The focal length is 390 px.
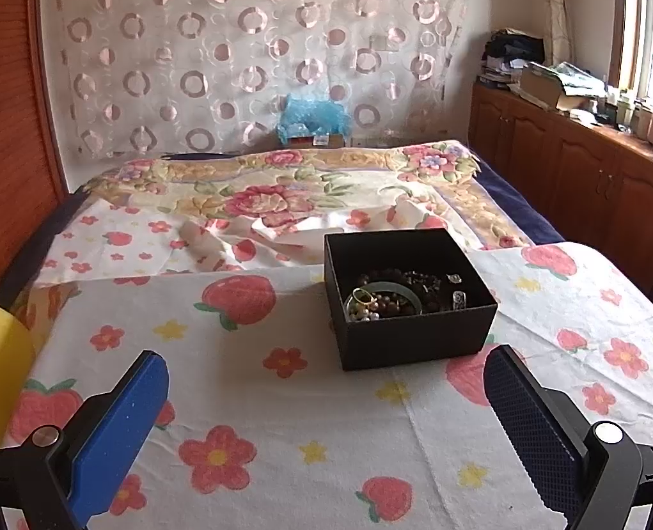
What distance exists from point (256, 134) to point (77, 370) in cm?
195.9

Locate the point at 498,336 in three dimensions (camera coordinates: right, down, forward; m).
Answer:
(0.163, 0.070, 0.345)

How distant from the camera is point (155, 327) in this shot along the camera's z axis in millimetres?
351

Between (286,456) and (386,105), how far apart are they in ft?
6.966

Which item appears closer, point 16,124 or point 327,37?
point 16,124

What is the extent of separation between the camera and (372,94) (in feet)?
6.682

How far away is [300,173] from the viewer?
4.397 feet

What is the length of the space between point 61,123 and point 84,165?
297 millimetres

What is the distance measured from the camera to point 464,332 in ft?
1.011

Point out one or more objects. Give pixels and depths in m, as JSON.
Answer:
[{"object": "bed", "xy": [327, 445], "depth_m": 0.260}]

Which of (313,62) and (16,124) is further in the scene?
(313,62)

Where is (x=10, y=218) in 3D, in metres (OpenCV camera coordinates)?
(-0.860, -0.110, 0.811)

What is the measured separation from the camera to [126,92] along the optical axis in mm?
1775

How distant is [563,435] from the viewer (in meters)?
0.066

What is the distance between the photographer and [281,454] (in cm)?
25.3

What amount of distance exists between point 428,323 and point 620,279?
328 millimetres

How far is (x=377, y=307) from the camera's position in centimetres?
34.9

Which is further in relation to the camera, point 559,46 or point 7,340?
point 559,46
